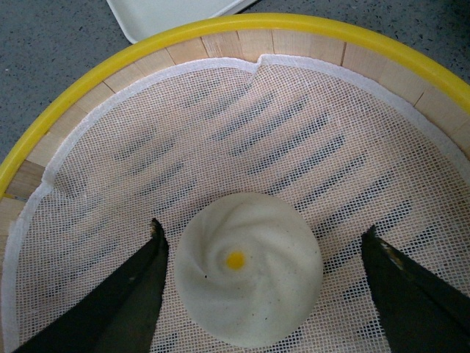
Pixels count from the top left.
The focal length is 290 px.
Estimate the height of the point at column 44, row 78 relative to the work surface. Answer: 0.0 inches
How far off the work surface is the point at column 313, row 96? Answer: 1.1 inches
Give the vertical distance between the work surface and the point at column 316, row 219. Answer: 0.9 inches
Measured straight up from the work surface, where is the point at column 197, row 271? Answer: 2.1 inches
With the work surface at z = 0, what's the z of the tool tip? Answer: 2.1 inches
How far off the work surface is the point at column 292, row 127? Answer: 1.0 inches
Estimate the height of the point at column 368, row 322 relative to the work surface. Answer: 1.0 inches
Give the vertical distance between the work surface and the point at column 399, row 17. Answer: 0.0 inches
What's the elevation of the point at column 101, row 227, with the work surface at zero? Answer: 1.0 inches
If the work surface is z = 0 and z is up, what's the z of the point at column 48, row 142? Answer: 2.1 inches
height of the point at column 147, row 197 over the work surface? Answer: 1.0 inches
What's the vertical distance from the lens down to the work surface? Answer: 6.2 inches
